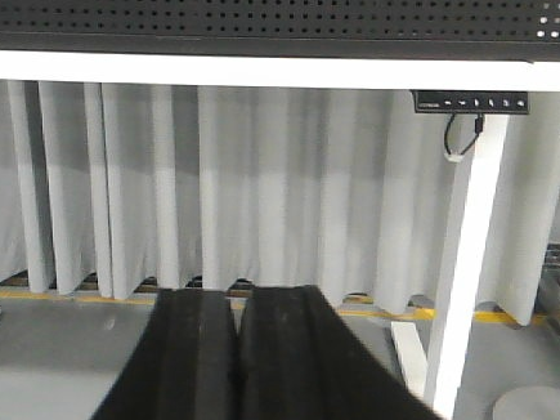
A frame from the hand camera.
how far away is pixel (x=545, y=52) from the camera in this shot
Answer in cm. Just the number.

76.6

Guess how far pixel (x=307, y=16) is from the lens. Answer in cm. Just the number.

73.0

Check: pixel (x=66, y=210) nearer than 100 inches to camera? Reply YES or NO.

YES

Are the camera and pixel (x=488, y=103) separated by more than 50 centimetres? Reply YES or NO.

YES

